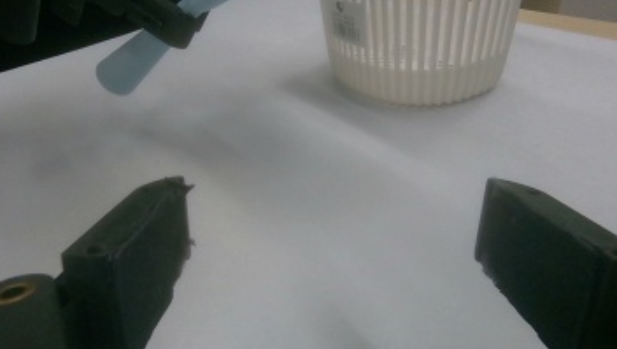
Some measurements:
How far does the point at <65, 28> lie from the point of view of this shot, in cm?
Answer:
approximately 51.8 cm
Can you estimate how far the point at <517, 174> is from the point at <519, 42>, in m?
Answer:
approximately 0.186 m
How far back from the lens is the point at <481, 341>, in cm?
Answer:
approximately 15.3 cm
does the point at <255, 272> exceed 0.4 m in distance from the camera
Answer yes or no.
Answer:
no
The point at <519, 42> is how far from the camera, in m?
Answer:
approximately 0.346 m
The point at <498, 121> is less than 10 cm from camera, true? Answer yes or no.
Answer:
no
